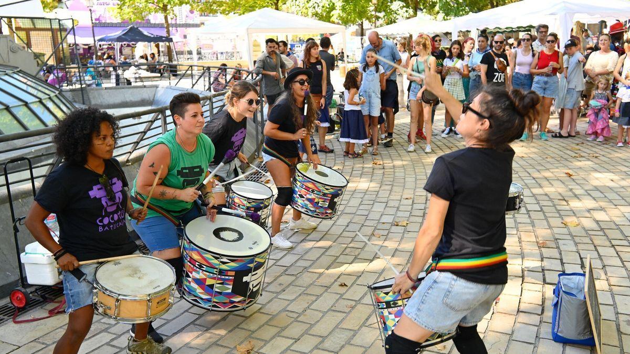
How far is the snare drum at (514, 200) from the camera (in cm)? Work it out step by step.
Opposite edges: (516, 182), (510, 214)
Actual size ~ 26.6 cm
Size in the image = sqrt((516 - 510)**2 + (214 - 182)**2) = 33 px
Focal length ~ 560 px
Depth = focal length * actual size / size in the image = 560 * 26.6 / 33 = 451.4 cm
